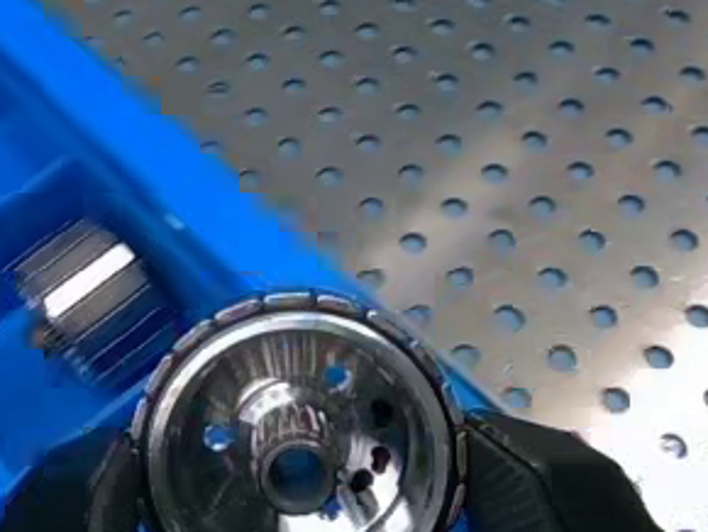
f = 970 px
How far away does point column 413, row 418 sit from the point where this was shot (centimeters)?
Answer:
about 10.7 centimeters
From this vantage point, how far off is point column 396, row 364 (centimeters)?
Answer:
about 10.9 centimeters
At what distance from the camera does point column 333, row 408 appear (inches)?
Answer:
about 4.3 inches
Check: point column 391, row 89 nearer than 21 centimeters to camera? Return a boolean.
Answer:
false
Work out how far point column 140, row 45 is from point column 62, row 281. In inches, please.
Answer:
about 5.3 inches
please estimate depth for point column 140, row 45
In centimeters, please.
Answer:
about 29.7 centimeters
